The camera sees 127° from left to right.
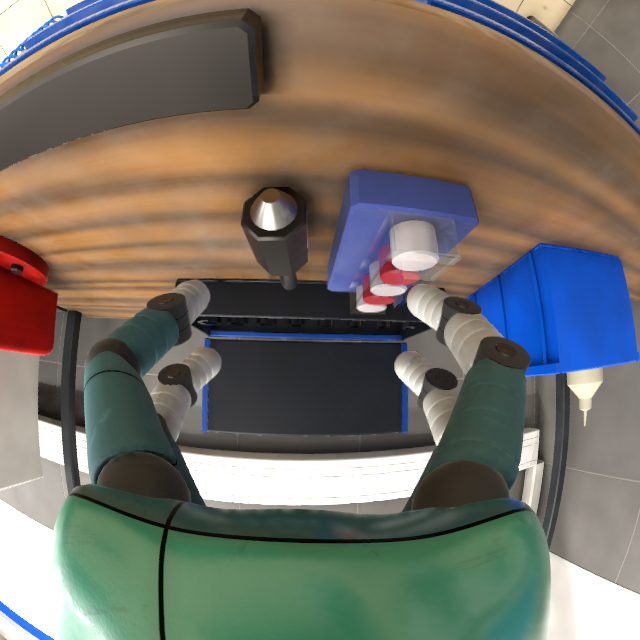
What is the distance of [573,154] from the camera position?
101 millimetres

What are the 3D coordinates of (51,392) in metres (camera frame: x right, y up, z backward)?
(-0.761, -0.206, -0.551)

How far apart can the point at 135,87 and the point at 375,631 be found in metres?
0.15

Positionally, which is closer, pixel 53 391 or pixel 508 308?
pixel 508 308

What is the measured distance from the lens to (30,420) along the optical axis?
34.5 centimetres

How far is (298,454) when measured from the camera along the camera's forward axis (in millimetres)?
588

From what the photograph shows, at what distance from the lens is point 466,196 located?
14.8 cm

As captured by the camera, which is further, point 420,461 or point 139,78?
point 420,461

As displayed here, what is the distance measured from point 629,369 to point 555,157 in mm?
646

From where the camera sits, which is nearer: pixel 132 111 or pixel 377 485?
pixel 132 111

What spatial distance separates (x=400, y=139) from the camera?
123mm

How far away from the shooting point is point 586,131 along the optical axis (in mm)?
81

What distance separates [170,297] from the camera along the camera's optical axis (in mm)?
101

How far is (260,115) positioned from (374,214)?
0.259ft

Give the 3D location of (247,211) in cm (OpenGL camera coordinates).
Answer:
(-4.3, 6.4, -16.0)

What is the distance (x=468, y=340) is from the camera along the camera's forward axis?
3.39 inches

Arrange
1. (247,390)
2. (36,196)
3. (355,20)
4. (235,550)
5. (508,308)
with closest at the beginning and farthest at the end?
(235,550) → (355,20) → (36,196) → (508,308) → (247,390)

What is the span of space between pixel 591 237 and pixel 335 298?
0.946ft

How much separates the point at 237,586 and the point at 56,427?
2.798 feet

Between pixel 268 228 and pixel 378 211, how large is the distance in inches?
2.42

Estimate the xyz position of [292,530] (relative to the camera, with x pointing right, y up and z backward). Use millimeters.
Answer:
(-3, -26, -29)

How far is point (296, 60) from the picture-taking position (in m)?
0.08

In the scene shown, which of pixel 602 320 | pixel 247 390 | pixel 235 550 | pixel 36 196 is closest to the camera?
pixel 235 550
